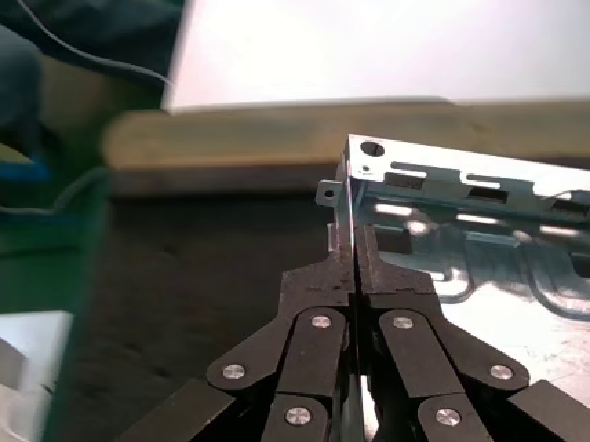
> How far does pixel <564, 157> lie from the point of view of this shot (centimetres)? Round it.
Approximately 31 centimetres.
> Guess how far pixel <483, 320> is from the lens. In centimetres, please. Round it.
Approximately 18 centimetres.
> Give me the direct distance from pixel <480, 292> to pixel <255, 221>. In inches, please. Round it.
Approximately 7 inches.
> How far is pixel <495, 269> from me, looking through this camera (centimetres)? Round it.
Approximately 19 centimetres.
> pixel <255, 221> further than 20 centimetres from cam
Yes.
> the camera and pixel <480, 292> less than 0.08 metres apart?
No.
